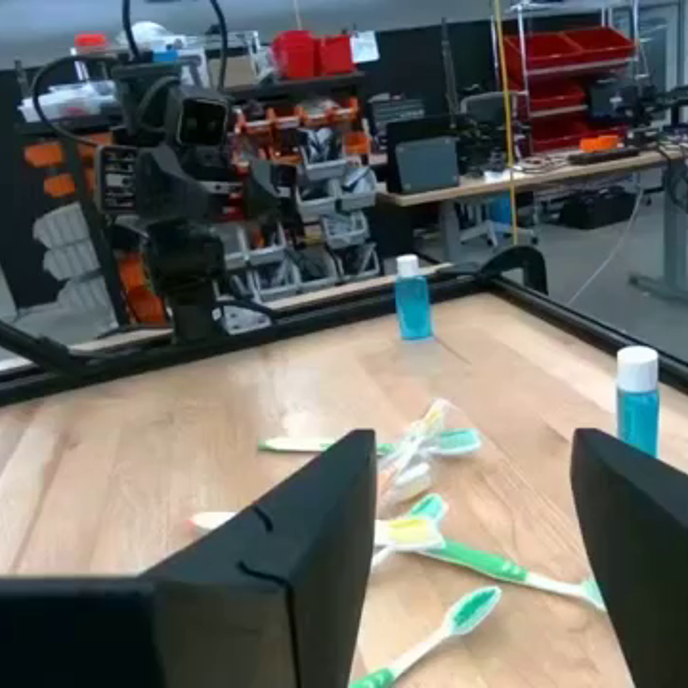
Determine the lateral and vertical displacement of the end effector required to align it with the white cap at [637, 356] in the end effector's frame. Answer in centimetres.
It's 11.8 cm right and 7.5 cm down.
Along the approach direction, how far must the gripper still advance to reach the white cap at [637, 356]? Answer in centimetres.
Around 23.8 cm forward.
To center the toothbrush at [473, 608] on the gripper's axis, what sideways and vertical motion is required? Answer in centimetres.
Go 1.7 cm right and 16.4 cm down.
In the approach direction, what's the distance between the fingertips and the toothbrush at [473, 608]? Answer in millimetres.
Roughly 136 mm.
